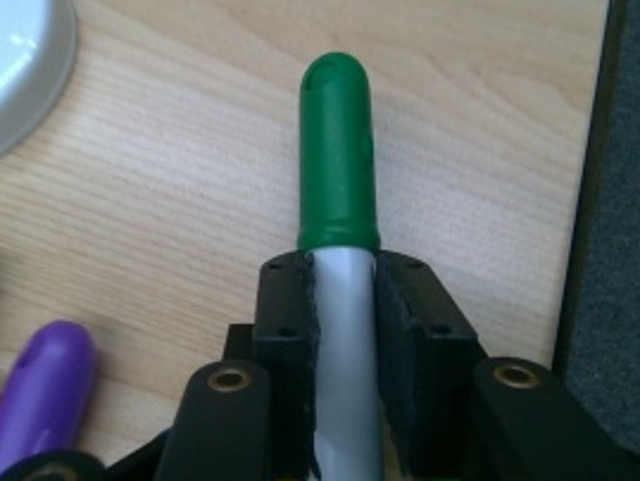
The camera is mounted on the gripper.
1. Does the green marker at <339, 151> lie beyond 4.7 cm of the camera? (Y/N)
Y
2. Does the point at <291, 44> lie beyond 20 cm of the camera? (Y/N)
N
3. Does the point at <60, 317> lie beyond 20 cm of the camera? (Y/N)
N
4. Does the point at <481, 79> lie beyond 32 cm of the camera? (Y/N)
N
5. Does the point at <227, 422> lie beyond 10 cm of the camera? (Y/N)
N
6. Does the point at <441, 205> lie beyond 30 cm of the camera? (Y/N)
N
